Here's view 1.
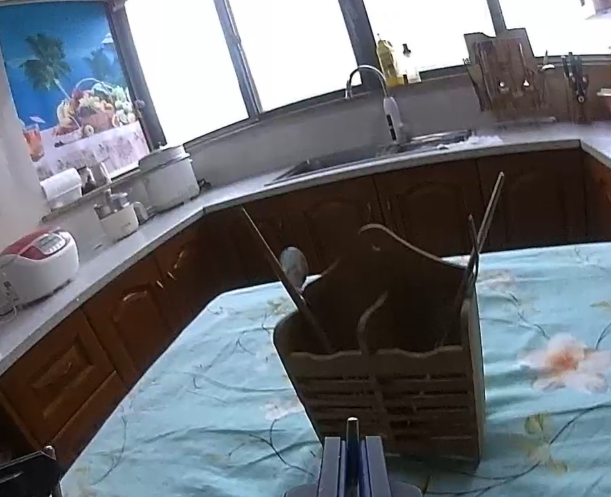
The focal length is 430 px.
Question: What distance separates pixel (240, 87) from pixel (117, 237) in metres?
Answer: 1.07

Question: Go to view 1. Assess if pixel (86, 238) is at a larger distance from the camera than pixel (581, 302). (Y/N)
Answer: Y

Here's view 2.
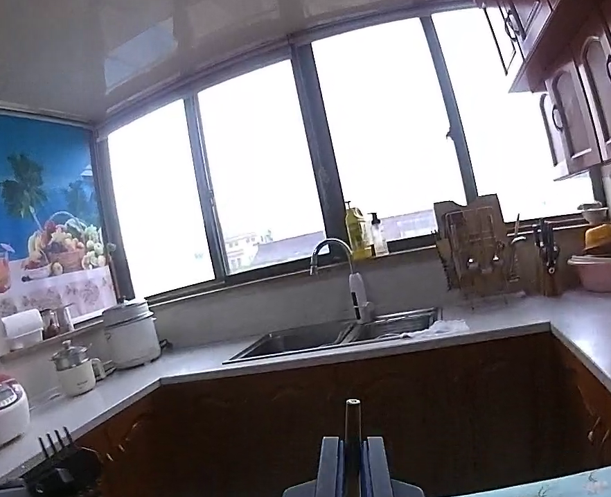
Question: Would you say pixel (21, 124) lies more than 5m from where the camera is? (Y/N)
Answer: N

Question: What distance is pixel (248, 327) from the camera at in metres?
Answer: 2.11

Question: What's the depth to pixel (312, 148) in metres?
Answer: 2.12

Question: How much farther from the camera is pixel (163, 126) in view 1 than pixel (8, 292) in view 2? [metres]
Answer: 0.86

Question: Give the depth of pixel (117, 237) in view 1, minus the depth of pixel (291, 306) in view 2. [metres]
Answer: -0.27

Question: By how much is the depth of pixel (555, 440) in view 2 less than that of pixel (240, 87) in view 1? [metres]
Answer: 1.15

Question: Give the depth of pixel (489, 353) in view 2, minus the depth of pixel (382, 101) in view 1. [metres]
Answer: -0.70

